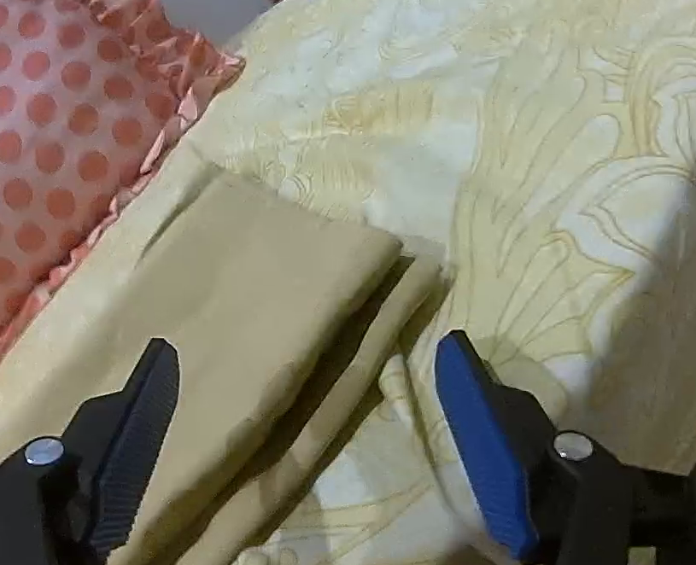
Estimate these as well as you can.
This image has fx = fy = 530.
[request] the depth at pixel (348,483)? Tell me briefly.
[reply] That's 0.133 metres.
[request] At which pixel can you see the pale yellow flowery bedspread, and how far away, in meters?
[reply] (564,136), 0.147 metres
